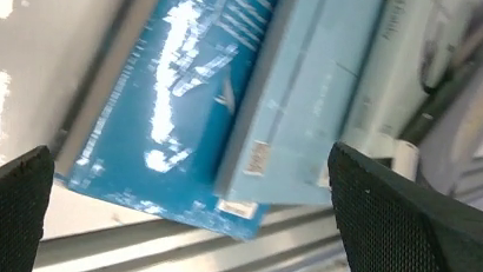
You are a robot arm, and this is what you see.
Suppose the planner mirrors the frame horizontally. Which side, right or left, holds the glossy navy cover near x=151, y=154? right
If the teal book near x=295, y=107 were slid right in the camera's view with the gripper held still, would the two get closer? no
